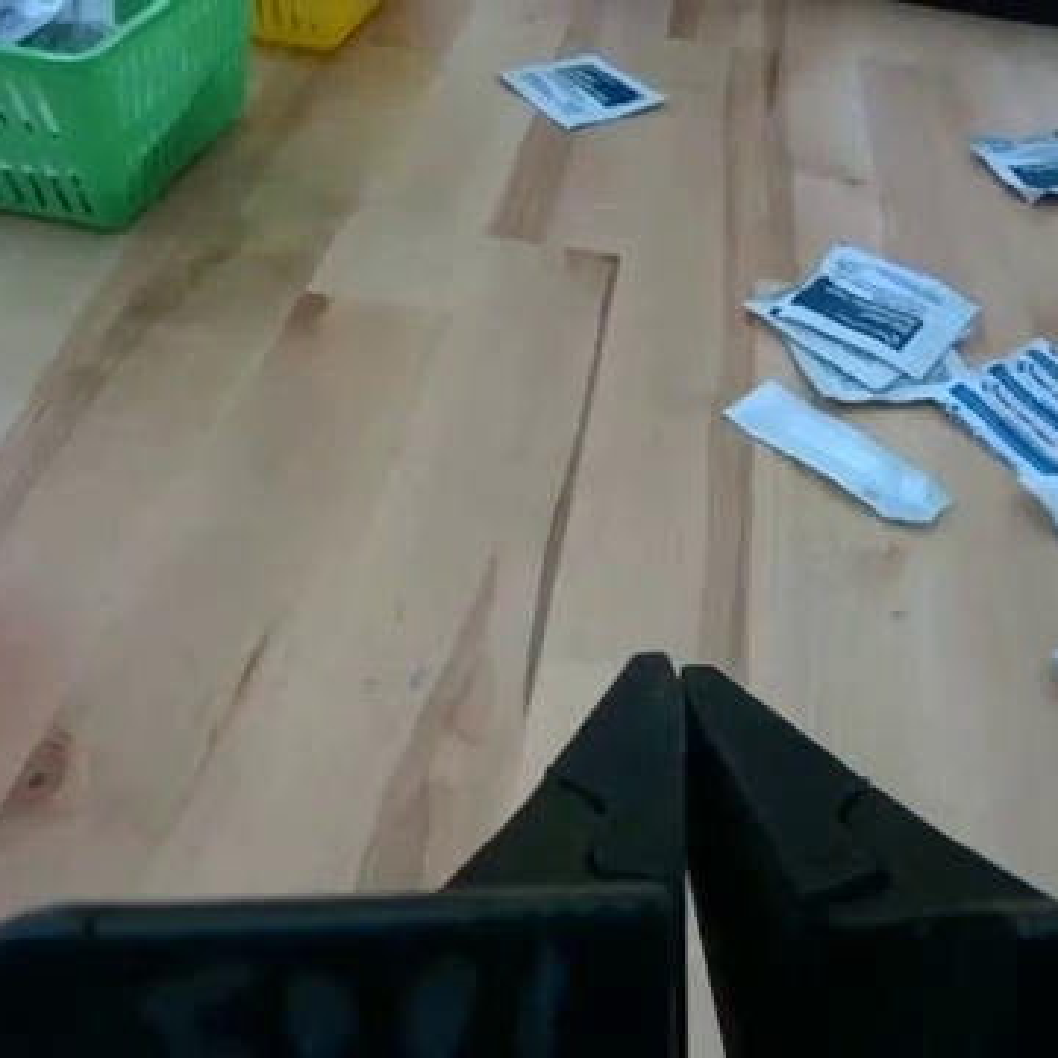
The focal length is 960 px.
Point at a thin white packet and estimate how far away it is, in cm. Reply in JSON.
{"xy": [774, 412], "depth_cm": 25.7}
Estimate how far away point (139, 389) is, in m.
0.24
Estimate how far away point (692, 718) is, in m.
0.09
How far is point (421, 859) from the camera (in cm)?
16.7
